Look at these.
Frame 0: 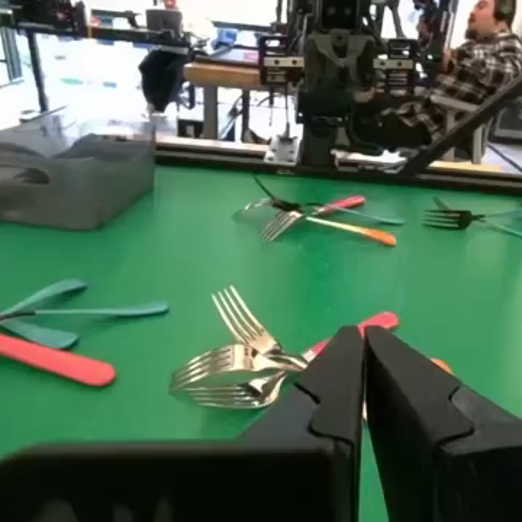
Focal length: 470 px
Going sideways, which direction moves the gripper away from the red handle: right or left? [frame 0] Right.
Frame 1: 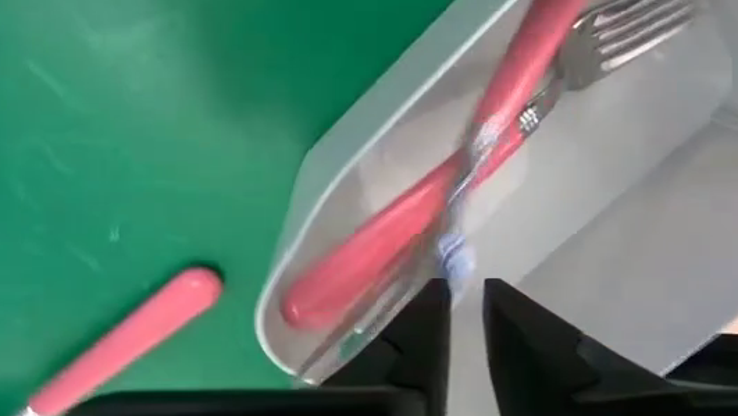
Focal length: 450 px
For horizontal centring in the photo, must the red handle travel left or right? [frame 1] Right.
